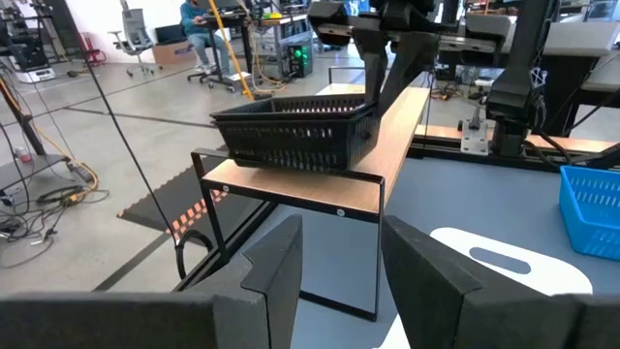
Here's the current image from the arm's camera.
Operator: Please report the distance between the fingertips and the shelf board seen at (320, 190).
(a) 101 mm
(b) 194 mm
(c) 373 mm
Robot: (b)
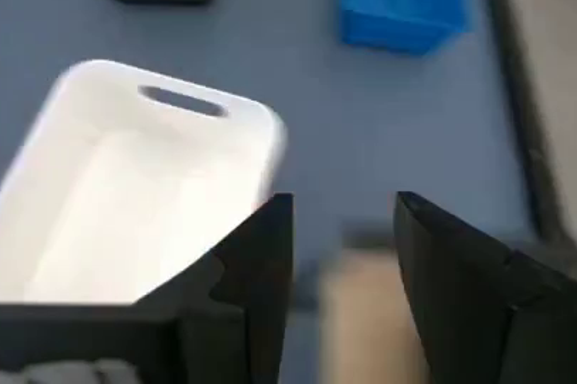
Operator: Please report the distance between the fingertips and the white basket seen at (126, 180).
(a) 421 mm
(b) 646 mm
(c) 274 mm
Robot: (c)
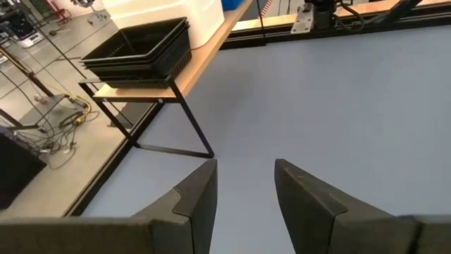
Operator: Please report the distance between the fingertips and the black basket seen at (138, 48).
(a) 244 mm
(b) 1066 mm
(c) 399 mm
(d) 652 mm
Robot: (c)
